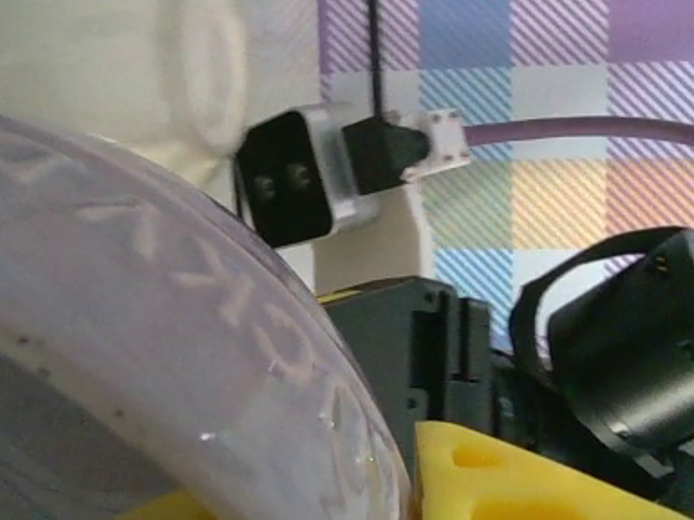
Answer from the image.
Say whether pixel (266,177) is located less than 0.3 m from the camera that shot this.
yes
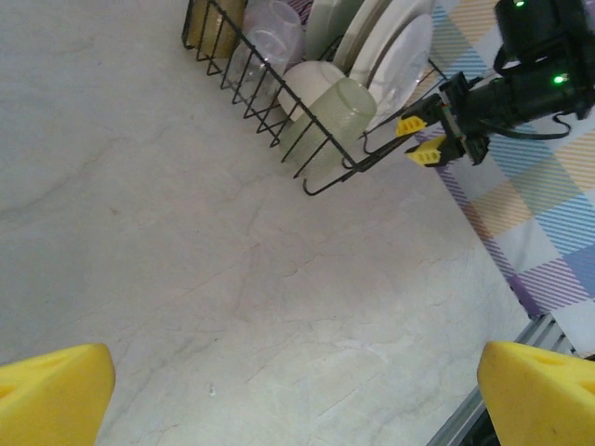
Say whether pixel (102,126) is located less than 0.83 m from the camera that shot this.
yes
